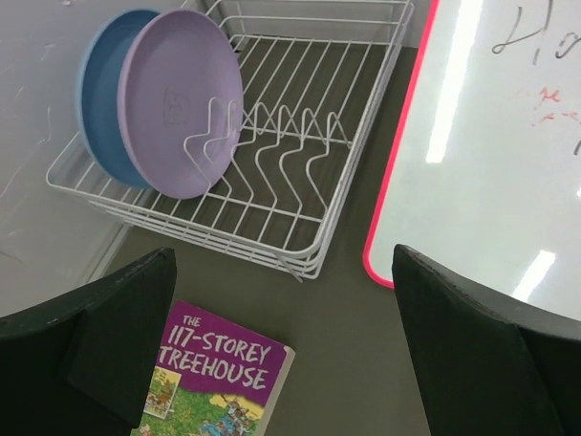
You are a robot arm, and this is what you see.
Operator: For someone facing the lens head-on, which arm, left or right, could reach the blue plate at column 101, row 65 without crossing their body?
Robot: right
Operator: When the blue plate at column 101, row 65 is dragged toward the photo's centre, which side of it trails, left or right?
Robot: left
